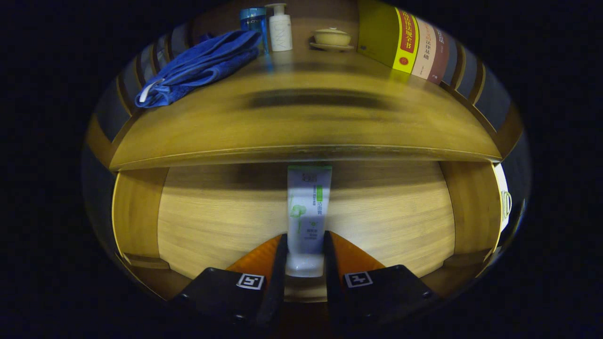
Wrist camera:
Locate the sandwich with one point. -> I can't spot any sandwich.
Locate the drawer with one point. -> <212, 221>
Give a pixel on the countertop, and its distance along the optical axis in centimetres. -> <302, 127>, 7 centimeters
How far is pixel <331, 217> from where the picture was taken? Tell me briefly. -> The camera is separated from pixel <331, 217> by 16 centimeters.
If I'm looking through this camera, how far away is pixel <360, 193>? Tell me briefly. -> The z-distance from the camera to pixel <360, 193> is 18 centimeters.
